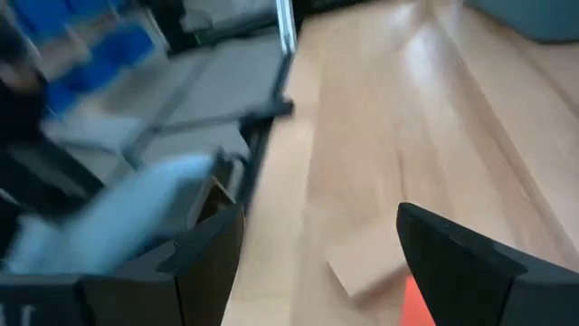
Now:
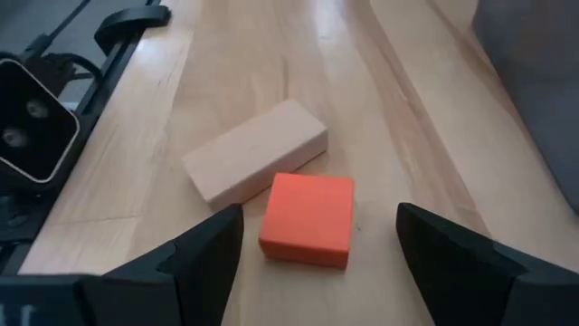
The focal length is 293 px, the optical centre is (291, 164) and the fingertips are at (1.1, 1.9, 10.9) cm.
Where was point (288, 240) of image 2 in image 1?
out of view
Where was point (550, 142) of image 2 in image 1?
out of view
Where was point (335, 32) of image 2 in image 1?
[444, 119]
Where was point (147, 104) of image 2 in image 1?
[285, 195]
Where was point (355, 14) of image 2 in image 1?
[463, 99]
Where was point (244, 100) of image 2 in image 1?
[366, 194]
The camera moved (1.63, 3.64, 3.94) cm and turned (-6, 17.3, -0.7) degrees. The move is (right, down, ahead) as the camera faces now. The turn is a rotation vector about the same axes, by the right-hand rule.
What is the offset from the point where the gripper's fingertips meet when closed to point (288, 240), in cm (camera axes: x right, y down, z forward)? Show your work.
Match in image 1: out of view, so can't triangulate
Depth by eye: about 10.1 cm
Right of the camera = (x - centre x) * depth / focal length = (288 - 291) * 10.1 / 293 = -0.1 cm
Down from the camera = (y - centre y) * depth / focal length = (240 - 164) * 10.1 / 293 = 2.6 cm
Offset = (right, down, depth) - fingertips = (-0.1, 2.6, 10.1) - (1.1, 1.9, 10.9) = (-1.2, 0.7, -0.8) cm
Between the fingers? yes
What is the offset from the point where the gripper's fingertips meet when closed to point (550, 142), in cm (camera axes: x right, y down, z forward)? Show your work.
Match in image 1: out of view, so can't triangulate
Depth by eye: about 12.6 cm
Right of the camera: about 11.3 cm
Down from the camera: about -1.0 cm
Offset = (right, down, depth) - fingertips = (11.3, -1.0, 12.6) - (1.1, 1.9, 10.9) = (10.2, -2.9, 1.7) cm
Between the fingers? no
